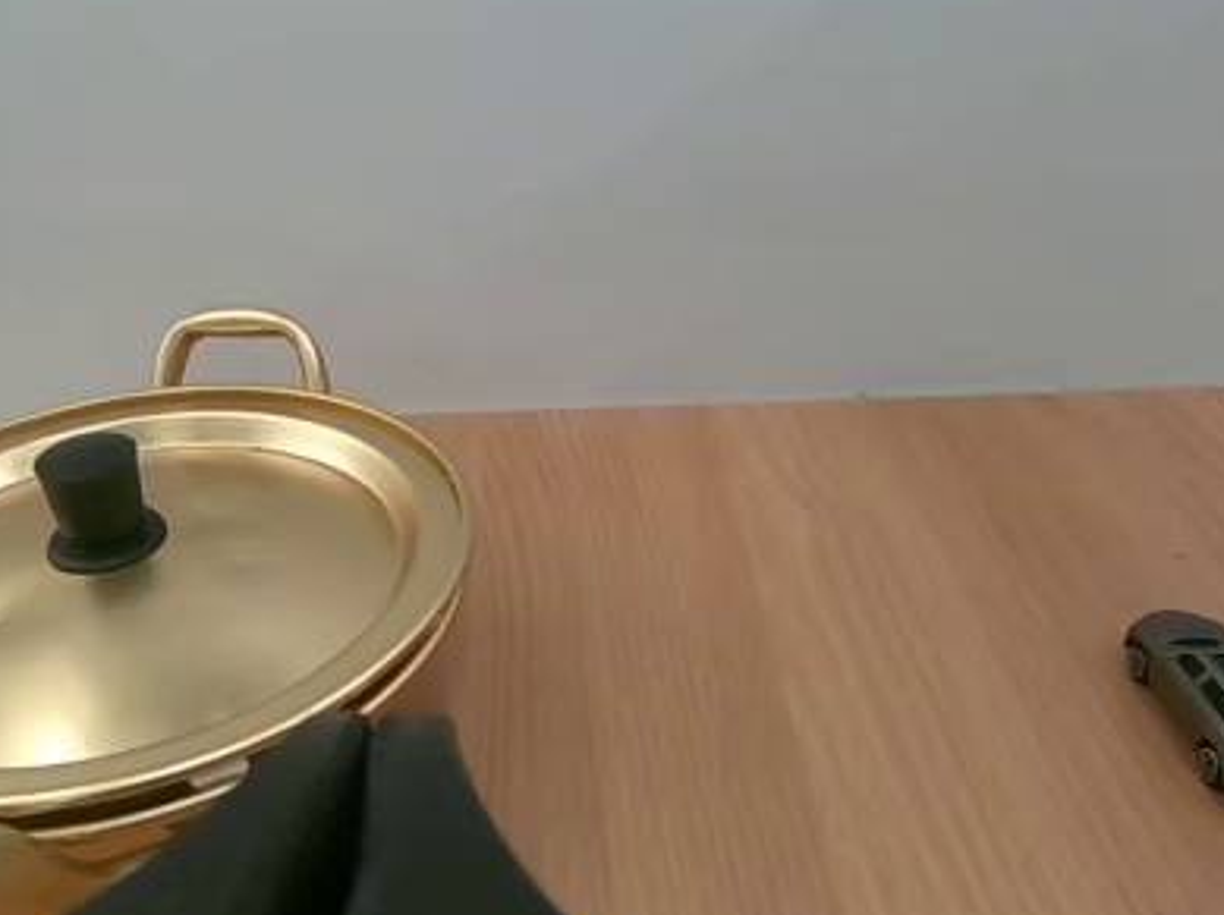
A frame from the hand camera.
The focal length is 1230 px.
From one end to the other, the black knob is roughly 3.2cm.
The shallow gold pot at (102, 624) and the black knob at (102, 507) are 2.7cm apart.
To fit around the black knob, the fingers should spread 2.0cm.
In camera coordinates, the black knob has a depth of 27.2cm.
